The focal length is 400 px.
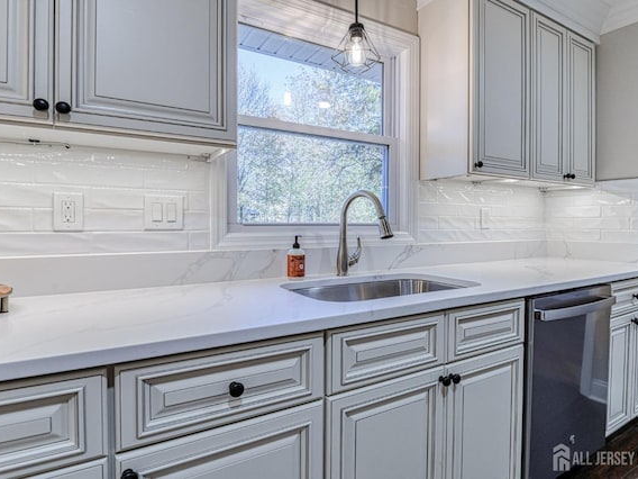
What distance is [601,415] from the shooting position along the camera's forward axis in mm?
1873

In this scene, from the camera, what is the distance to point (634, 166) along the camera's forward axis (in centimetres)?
245

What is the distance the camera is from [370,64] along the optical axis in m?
2.11

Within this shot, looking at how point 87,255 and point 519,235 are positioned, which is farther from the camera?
point 519,235

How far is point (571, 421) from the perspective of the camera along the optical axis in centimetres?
171

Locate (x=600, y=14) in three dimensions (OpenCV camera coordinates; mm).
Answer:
(1700, -1362, 2463)

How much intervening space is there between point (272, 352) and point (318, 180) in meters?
1.13

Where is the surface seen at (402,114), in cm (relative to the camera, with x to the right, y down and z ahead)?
(44, -67, 214)

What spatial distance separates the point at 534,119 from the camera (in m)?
2.15

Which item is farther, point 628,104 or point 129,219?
point 628,104

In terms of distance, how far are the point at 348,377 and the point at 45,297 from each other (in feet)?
3.19

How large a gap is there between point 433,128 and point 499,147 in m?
0.34

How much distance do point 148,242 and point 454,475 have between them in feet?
4.34

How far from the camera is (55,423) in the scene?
739 millimetres

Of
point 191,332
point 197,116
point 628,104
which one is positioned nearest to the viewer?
point 191,332

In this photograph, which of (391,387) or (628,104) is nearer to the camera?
(391,387)

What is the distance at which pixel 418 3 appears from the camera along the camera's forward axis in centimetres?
215

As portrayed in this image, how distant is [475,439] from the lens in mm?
1405

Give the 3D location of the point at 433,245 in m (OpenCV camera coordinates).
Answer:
(0.62, 0.03, 2.21)

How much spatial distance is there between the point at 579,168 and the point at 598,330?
1096mm

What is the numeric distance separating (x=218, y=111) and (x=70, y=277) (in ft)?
2.38

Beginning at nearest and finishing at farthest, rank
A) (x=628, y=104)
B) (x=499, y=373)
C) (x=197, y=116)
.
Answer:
(x=197, y=116) < (x=499, y=373) < (x=628, y=104)

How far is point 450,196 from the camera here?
2.33 meters
